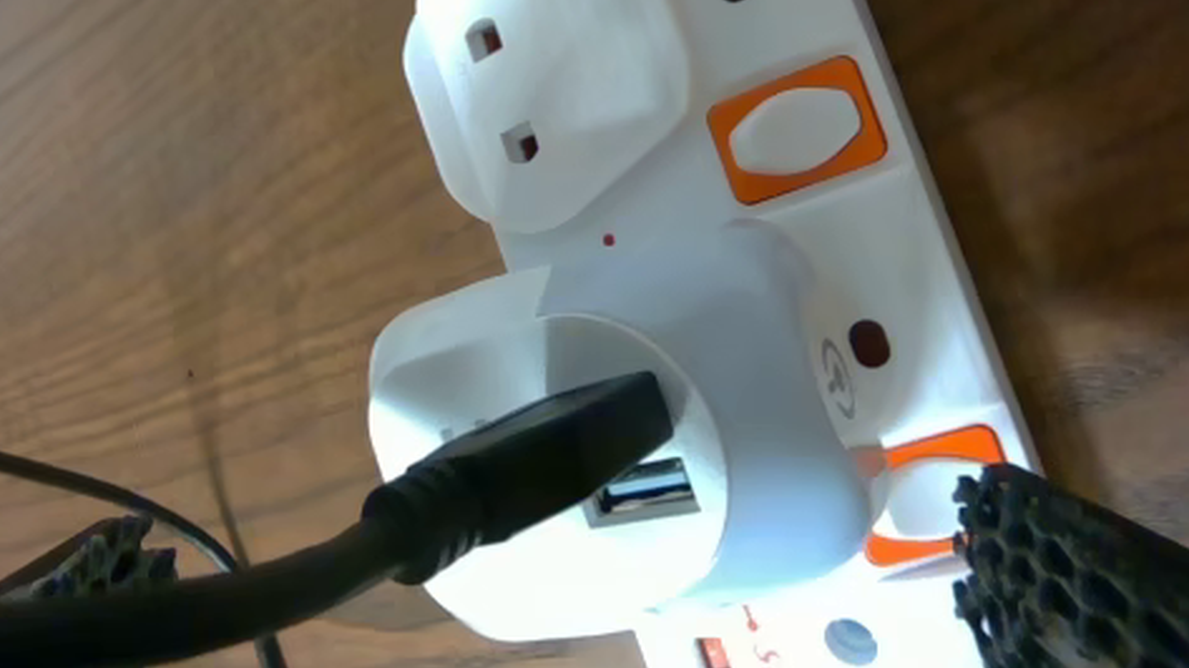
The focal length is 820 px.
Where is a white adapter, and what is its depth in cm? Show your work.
Pixel: (662, 106)
Endpoints: (375, 444), (947, 229)
Size in the image = √((947 − 375)² + (444 − 229)²) = 611 px
Physical size ≈ 8.6 cm
Depth = focal length × physical size / size in the image = 820 × 8.6 / 611 = 11.5 cm
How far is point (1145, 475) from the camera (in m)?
0.118
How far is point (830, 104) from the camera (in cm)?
11.3
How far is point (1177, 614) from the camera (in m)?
0.061
